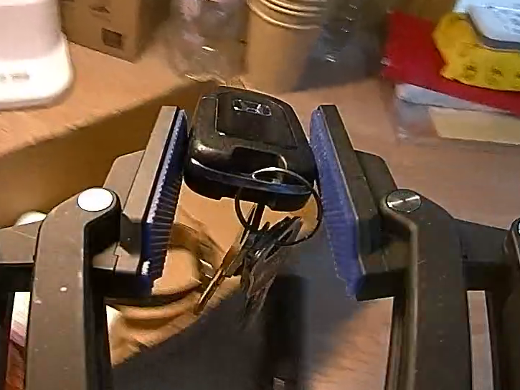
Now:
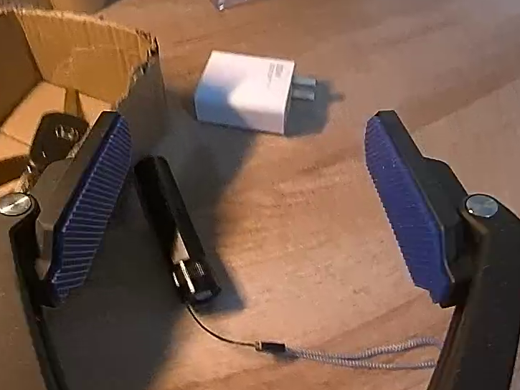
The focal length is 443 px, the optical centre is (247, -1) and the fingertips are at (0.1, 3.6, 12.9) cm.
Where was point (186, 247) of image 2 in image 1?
[289, 367]
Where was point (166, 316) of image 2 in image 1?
out of view
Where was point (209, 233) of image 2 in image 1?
[309, 355]
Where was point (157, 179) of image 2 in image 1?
[291, 297]
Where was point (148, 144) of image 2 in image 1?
[294, 259]
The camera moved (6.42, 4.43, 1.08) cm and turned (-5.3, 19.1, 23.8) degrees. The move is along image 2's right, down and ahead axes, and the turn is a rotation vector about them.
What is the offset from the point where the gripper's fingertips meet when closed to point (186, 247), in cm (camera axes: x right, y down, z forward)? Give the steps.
In image 1: (289, 367)
Lens distortion: too large to triangulate
Depth by eye ≈ 18.8 cm
Right of the camera ≈ -3.0 cm
Down from the camera ≈ 11.9 cm
Offset = (right, down, depth) - fingertips = (-3.0, 11.9, 18.8) - (0.1, 3.6, 12.9) = (-3.1, 8.3, 5.9) cm
Between the fingers? no
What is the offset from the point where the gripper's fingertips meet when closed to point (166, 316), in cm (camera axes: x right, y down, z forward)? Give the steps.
In image 1: out of view, so can't triangulate
Depth by eye ≈ 17.0 cm
Right of the camera ≈ -3.9 cm
Down from the camera ≈ 15.2 cm
Offset = (right, down, depth) - fingertips = (-3.9, 15.2, 17.0) - (0.1, 3.6, 12.9) = (-4.0, 11.6, 4.1) cm
Between the fingers? no
